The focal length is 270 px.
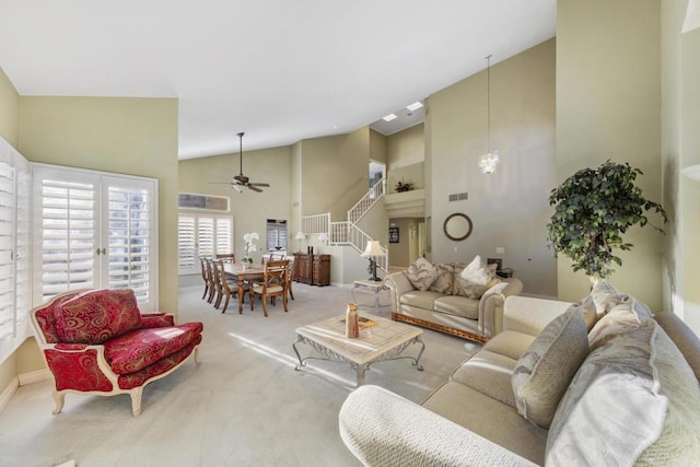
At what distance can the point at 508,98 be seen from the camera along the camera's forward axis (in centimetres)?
598

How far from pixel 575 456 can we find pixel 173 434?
2.28m

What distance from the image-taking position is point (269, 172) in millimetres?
8578

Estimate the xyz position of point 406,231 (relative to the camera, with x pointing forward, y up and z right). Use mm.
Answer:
(11727, 95, 2447)

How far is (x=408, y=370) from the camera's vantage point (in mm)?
2717

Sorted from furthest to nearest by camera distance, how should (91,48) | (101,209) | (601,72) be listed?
(601,72)
(101,209)
(91,48)

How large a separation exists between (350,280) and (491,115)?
533cm

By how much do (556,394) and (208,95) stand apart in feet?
15.1

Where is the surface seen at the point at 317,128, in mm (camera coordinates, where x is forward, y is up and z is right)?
(7191, 2797, -860)

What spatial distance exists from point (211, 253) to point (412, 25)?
6.93m

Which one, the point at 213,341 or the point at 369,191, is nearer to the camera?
the point at 213,341

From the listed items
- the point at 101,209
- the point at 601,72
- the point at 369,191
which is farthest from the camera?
the point at 369,191

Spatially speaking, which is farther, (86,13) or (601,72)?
(601,72)

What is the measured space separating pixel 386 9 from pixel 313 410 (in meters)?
4.13

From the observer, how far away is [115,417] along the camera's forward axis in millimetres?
2025

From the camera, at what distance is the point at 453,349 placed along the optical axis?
126 inches

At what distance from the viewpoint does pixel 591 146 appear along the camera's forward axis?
3467 mm

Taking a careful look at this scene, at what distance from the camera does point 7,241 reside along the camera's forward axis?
6.75ft

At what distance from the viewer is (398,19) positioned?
332 cm

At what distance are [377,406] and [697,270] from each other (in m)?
2.67

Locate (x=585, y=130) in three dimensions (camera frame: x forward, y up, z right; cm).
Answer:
(351, 134, 306)

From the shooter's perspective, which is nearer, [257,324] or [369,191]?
[257,324]

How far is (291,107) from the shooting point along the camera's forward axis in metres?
5.06
